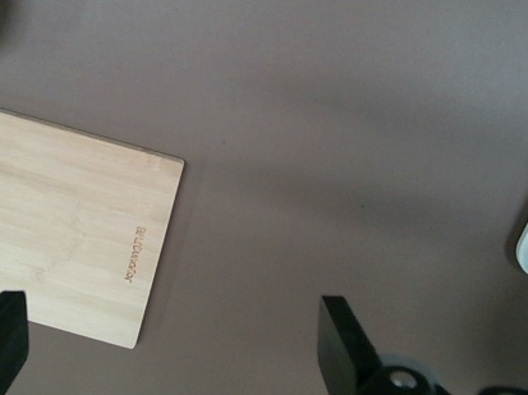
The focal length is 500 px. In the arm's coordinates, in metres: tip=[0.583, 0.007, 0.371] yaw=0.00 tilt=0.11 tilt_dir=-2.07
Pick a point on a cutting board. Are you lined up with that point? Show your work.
Cutting board: at (54, 212)
Going straight down, the gripper lands at: (214, 128)
Error right in the picture: about -0.179 m
Error up in the picture: about -0.092 m
Picture right, in the arm's axes = (cos(yaw), sin(yaw)) = (cos(0.00), sin(0.00)) = (1.000, 0.000)
Picture up, in the arm's axes = (-sin(yaw), cos(yaw)) = (0.000, 1.000)
Move = error right * picture right + error up * picture up = -0.179 * (1.000, 0.000) + (-0.092) * (0.000, 1.000) = (-0.179, -0.092) m
Target = tip + move = (0.583, 0.007) + (-0.179, -0.092) = (0.404, -0.085) m
Distance to move = sqrt((-0.179)^2 + (-0.092)^2) = 0.201 m
Lined up (within 0.02 m)? 0.201 >= 0.02, so no
